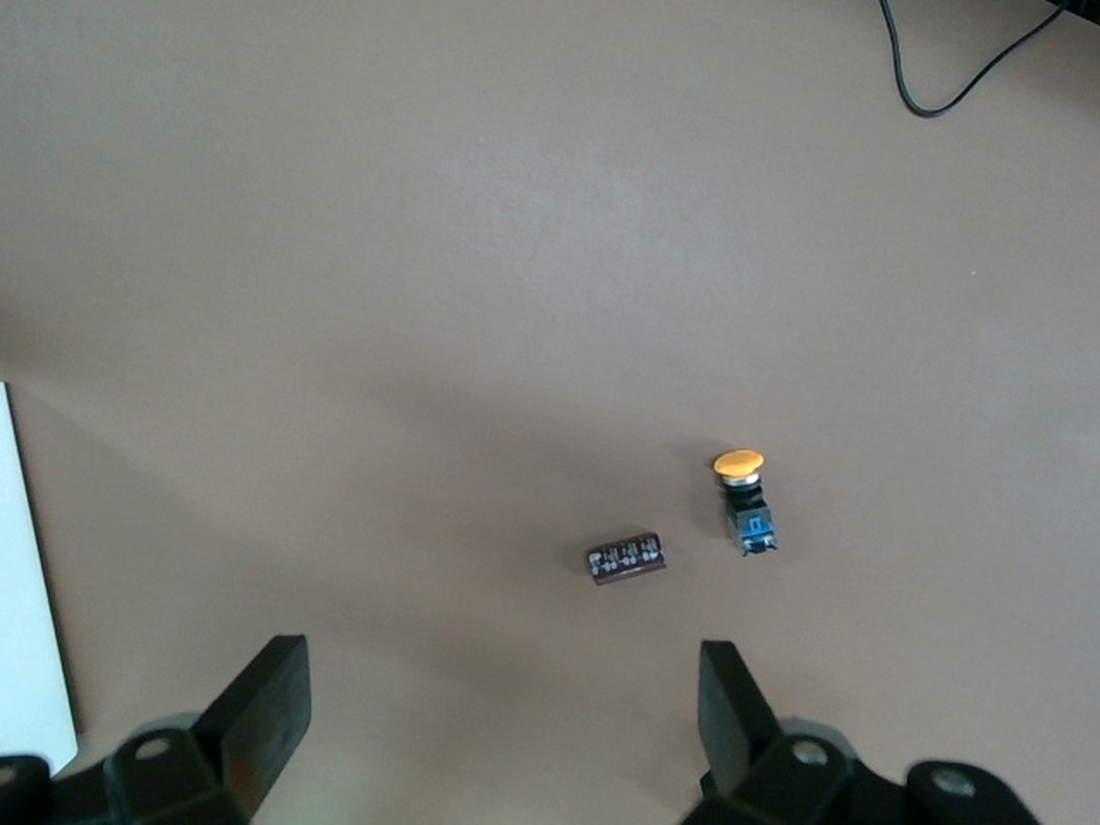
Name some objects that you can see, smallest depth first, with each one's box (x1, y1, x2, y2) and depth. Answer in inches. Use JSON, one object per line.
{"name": "blue potentiometer with yellow knob", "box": [713, 449, 779, 555], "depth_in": 20.9}
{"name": "white panel", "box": [0, 383, 77, 772], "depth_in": 22.3}

